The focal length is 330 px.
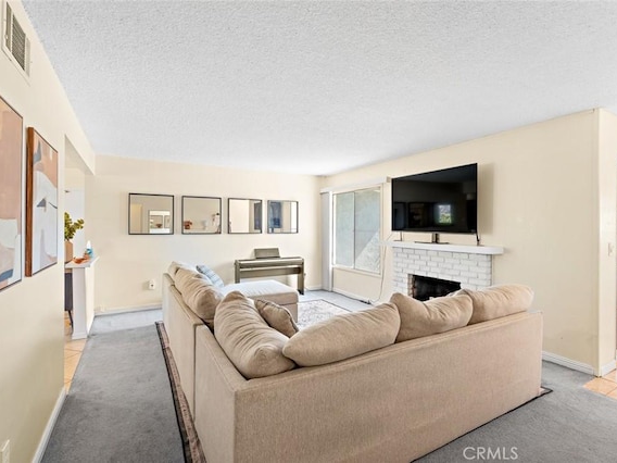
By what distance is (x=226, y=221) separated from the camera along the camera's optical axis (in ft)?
18.0

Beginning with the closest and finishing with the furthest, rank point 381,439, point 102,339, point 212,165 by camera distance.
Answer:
point 381,439 → point 102,339 → point 212,165

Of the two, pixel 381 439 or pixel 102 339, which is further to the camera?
pixel 102 339

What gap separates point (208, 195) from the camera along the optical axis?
5.35m

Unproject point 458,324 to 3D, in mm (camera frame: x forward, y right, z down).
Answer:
(1900, 881, 543)

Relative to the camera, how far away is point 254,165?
17.5ft

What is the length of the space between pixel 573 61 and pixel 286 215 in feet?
15.0

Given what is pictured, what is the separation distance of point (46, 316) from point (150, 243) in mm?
3154

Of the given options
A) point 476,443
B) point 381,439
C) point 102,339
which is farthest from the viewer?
point 102,339

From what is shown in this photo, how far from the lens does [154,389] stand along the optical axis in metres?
2.49

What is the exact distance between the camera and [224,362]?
1429 millimetres

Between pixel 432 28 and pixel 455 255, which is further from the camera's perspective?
pixel 455 255

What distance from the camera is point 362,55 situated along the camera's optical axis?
1.96 m

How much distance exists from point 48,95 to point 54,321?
1.42 meters

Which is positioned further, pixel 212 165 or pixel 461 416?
pixel 212 165

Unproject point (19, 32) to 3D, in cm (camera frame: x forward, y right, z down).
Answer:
(149, -132, -91)

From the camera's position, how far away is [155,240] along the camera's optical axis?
16.4 feet

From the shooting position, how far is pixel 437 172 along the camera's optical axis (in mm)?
4028

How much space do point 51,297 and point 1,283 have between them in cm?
89

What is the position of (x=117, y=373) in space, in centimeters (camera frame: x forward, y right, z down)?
(277, -161, 120)

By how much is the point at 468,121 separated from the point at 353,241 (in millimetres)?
3142

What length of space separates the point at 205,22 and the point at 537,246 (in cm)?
339

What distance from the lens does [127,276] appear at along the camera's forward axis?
4.79 meters
